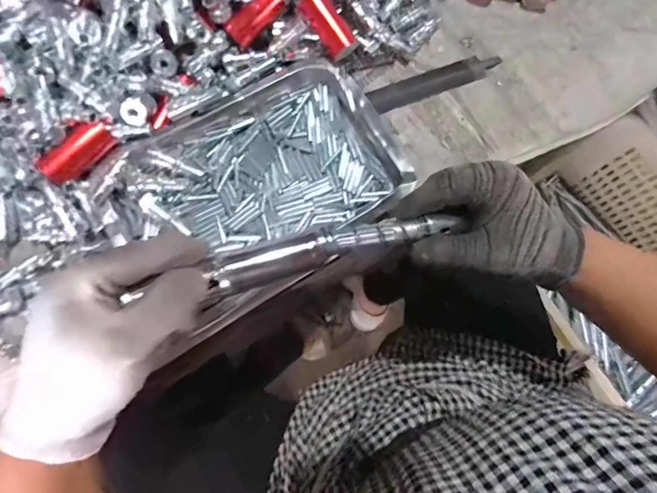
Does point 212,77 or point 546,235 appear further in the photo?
point 212,77

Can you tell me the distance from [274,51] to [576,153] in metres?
0.786

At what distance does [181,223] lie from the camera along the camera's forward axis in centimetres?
39.3

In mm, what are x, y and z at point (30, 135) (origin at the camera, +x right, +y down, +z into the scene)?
(-254, -97, 381)

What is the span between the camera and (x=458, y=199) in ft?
0.940

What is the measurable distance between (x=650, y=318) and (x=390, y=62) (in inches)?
13.14

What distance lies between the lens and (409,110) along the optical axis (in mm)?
428

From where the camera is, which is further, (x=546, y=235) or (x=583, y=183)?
(x=583, y=183)

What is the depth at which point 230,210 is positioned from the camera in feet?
1.331

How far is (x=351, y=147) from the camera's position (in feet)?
1.363

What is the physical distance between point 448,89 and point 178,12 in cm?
27.1

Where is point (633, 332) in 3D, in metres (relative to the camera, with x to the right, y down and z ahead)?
(0.237, 0.065, 0.330)

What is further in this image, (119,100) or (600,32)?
(600,32)

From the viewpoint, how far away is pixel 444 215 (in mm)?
304

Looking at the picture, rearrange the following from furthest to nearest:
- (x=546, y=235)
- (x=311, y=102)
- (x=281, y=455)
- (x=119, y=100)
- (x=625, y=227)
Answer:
(x=625, y=227) → (x=281, y=455) → (x=311, y=102) → (x=119, y=100) → (x=546, y=235)

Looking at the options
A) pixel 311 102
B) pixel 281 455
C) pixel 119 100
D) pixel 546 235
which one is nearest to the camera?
pixel 546 235

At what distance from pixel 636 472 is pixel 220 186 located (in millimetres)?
359

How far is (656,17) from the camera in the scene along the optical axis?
458 millimetres

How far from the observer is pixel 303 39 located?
0.420 metres

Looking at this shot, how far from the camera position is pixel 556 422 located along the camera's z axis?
0.869ft

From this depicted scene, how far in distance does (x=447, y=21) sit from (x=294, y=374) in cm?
69.7

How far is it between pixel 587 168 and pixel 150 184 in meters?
0.909

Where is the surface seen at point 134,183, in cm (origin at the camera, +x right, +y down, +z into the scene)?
(-16.8, -5.7, 38.6)
